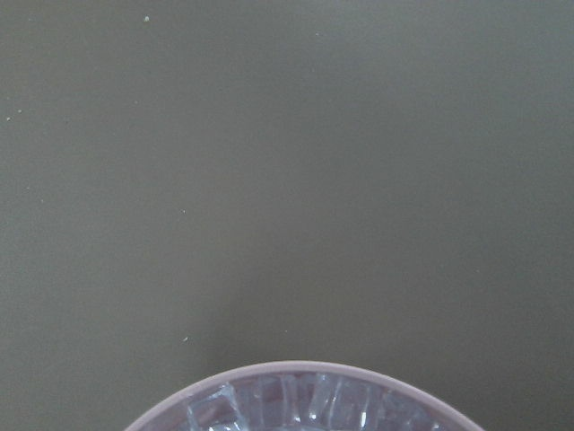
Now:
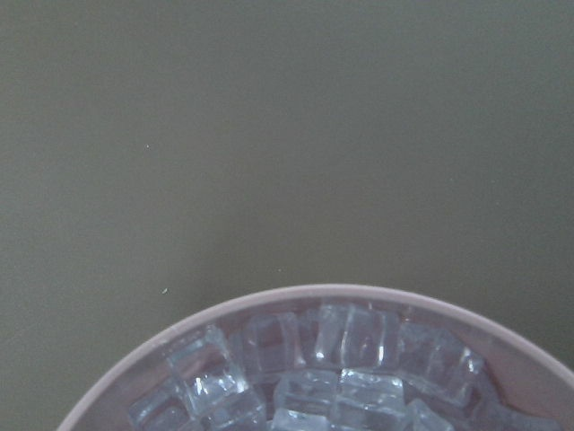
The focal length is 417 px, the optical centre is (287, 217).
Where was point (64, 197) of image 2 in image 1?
[107, 248]
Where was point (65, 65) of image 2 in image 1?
[121, 136]
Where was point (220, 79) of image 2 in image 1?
[250, 159]
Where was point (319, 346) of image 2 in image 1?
[313, 407]
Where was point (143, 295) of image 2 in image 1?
[167, 341]
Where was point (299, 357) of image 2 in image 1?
[295, 415]
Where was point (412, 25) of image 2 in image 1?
[417, 128]
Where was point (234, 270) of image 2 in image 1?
[247, 326]
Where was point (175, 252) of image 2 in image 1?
[197, 306]
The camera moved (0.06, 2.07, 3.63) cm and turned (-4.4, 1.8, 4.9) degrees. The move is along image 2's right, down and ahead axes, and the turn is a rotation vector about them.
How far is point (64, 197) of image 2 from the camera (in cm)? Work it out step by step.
Match in image 1: (107, 248)
Lens distortion: small
Without the rotation = (107, 248) rotated by (4.4, -1.8, -4.9) degrees = (94, 232)
Disparity in y = 232 - 197 = 35 px
Pixels from centre = 232 - 217 = 15 px
Depth = (focal length * move down - pixels from centre * move ahead) / disparity = (417 * 2.07 - 15 * 3.63) / 35 = (863.19 - 54.45) / 35 = 808.74 / 35 = 23.1 cm
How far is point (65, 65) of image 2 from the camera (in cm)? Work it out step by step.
Match in image 1: (121, 136)
Lens distortion: small
Without the rotation = (121, 136) rotated by (4.4, -1.8, -4.9) degrees = (95, 117)
Disparity in y = 117 - 65 = 52 px
Pixels from centre = 117 - 217 = -100 px
Depth = (focal length * move down - pixels from centre * move ahead) / disparity = (417 * 2.07 - (-100) * 3.63) / 52 = (863.19 - (-363)) / 52 = 1226.19 / 52 = 23.6 cm
